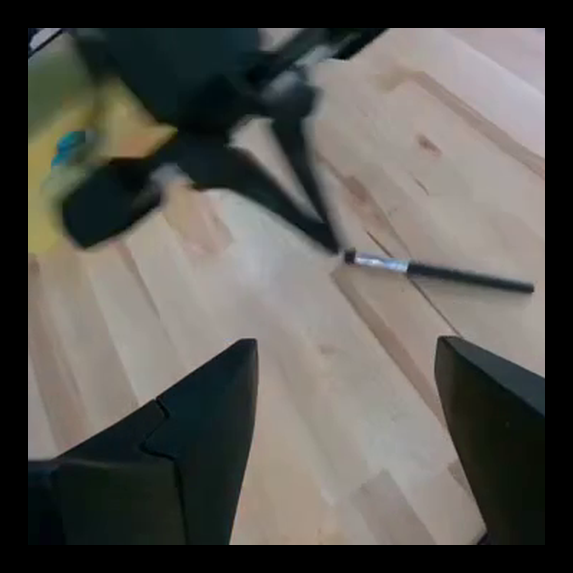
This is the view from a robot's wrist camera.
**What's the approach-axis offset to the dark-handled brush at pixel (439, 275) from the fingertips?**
21.3 centimetres.

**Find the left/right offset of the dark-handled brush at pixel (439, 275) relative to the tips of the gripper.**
Right by 7.8 centimetres.

